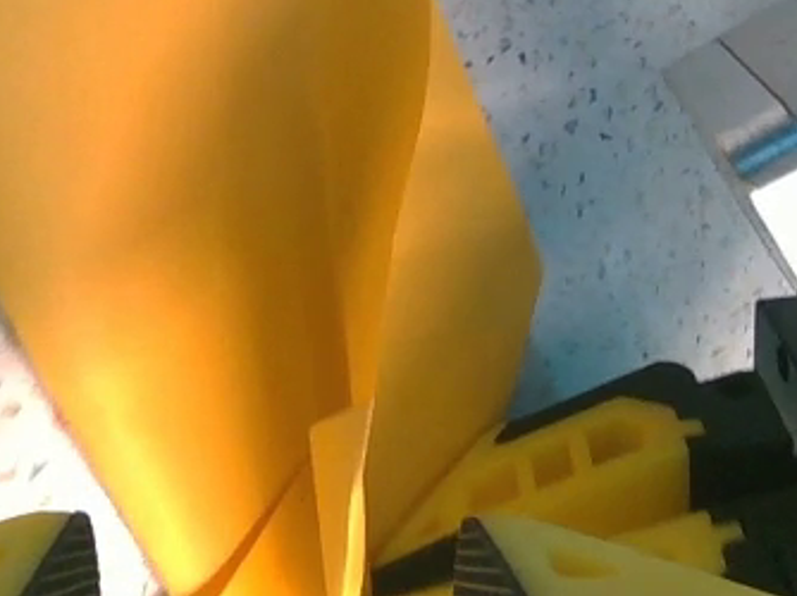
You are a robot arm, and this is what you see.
Lining up the fingers on the orange-yellow paper sheet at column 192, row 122 means moving them 14 millimeters left and 19 millimeters up.
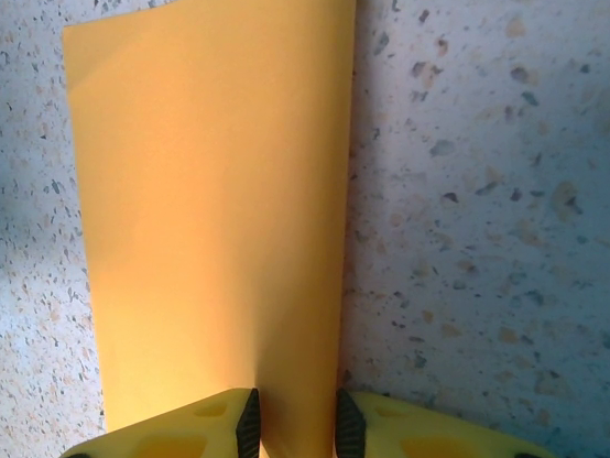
Lining up the fingers on the paper sheet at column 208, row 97 means moving them 20 millimeters left and 61 millimeters up.
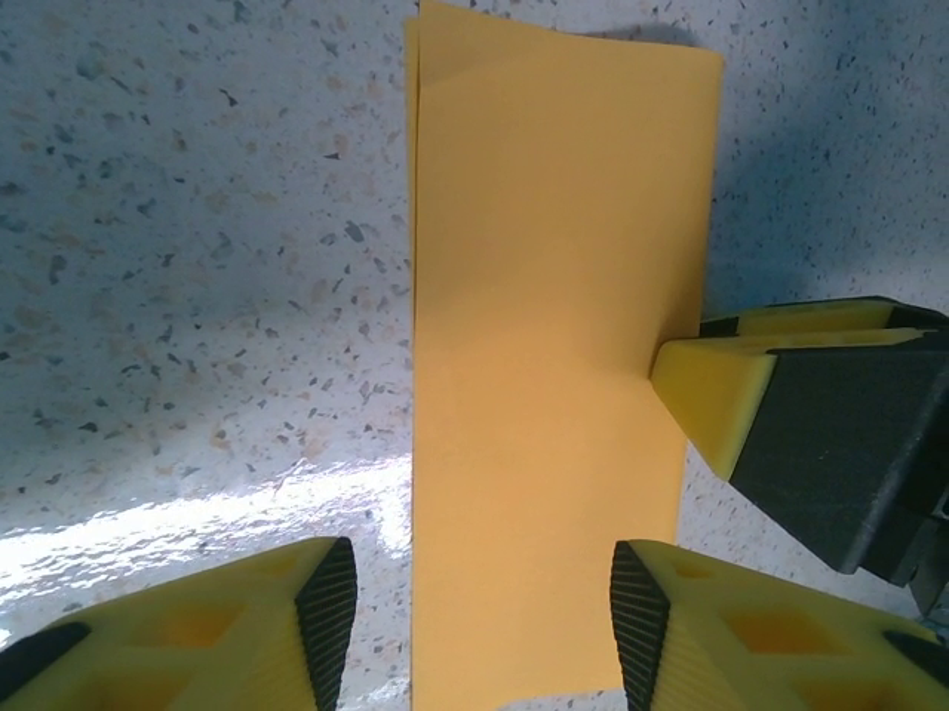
Lining up the fingers on the paper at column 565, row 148 means moving them 21 millimeters right and 53 millimeters up.
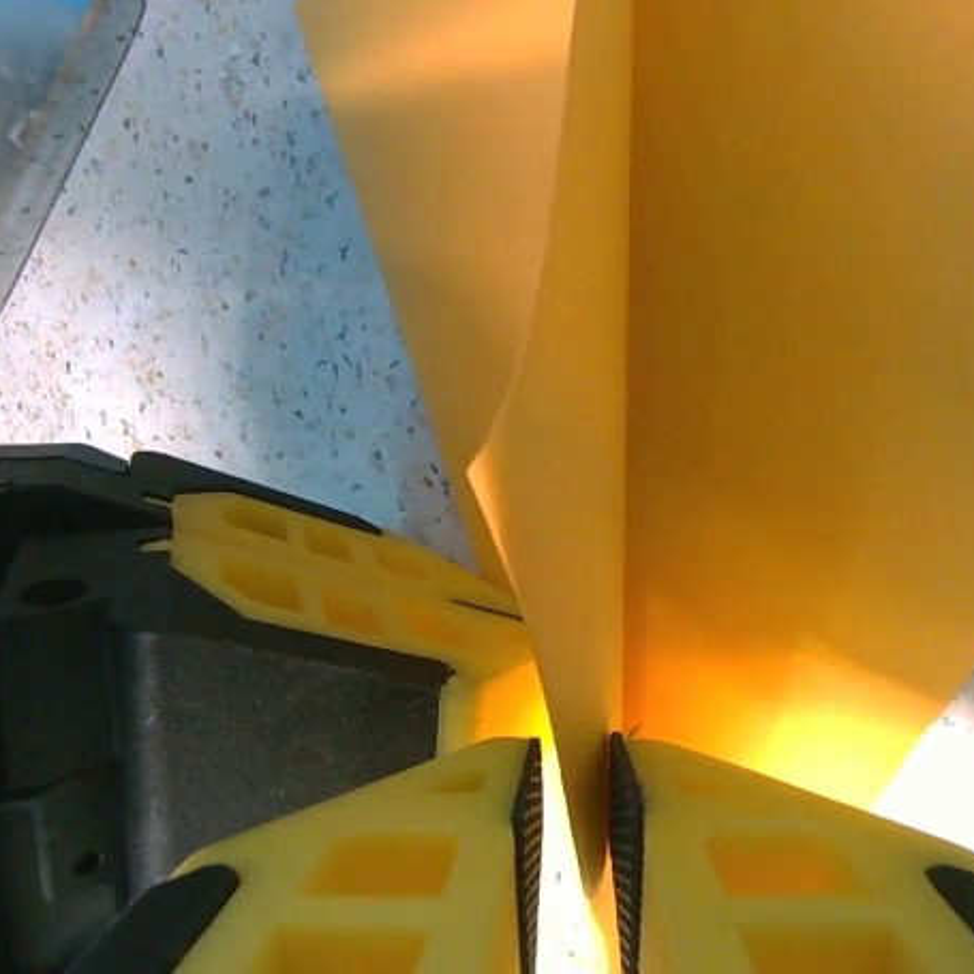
Lining up the fingers on the orange-yellow paper sheet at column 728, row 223 means moving them 19 millimeters right and 53 millimeters up.
